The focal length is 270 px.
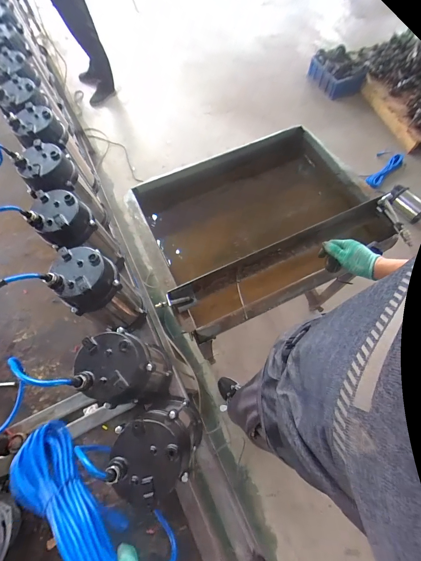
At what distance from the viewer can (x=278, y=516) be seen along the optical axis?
1179mm

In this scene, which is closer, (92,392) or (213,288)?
(92,392)

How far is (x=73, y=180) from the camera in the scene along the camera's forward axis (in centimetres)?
67.3

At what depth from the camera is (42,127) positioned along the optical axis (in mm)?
677

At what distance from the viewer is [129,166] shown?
1952 mm

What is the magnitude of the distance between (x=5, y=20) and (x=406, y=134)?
88.50 inches

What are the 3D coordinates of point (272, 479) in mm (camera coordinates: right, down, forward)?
(291, 931, 1241)

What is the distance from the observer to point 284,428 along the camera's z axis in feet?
1.418

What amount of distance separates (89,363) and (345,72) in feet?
8.403

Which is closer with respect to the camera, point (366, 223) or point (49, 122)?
point (49, 122)

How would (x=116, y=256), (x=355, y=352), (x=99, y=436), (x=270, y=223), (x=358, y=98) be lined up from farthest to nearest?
(x=358, y=98), (x=270, y=223), (x=116, y=256), (x=99, y=436), (x=355, y=352)

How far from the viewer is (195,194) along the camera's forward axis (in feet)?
3.254

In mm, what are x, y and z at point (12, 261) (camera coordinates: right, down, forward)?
(-614, -59, 821)

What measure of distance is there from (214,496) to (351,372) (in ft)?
1.691

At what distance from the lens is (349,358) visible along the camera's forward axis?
286 millimetres

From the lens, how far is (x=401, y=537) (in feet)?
0.637

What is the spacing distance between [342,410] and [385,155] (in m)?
2.080

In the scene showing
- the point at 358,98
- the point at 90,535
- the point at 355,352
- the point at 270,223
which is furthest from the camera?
the point at 358,98

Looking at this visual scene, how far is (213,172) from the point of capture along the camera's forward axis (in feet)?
3.220

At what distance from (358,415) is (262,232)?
2.703ft

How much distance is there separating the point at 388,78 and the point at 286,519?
277.2cm

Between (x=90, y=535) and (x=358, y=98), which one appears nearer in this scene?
(x=90, y=535)

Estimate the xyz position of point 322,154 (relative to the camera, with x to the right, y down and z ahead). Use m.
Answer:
(0.410, -0.462, 0.970)
